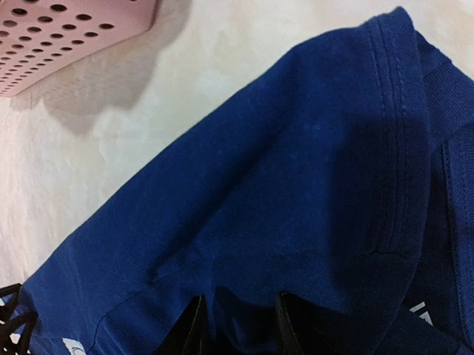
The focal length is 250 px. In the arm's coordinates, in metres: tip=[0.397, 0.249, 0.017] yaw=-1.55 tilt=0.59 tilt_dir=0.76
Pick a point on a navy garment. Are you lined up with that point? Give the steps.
Navy garment: pixel (298, 191)
Going straight down, the gripper lands at: (246, 300)
Error right in the image: about 0.020 m
Error up in the image: about 0.046 m
Image right, in the arm's axes = (cos(yaw), sin(yaw)) = (cos(-1.55), sin(-1.55)) = (0.021, -1.000)
Image up, in the arm's axes = (-sin(yaw), cos(yaw)) = (1.000, 0.021)
Move = error right * image right + error up * image up = 0.020 * (0.021, -1.000) + 0.046 * (1.000, 0.021) = (0.046, -0.019) m
New position = tip + move = (0.397, 0.249) + (0.046, -0.019) = (0.443, 0.230) m
Distance to move = sqrt(0.046^2 + (-0.019)^2) = 0.050 m
Lined up (within 0.02 m)? 0.050 >= 0.02, so no
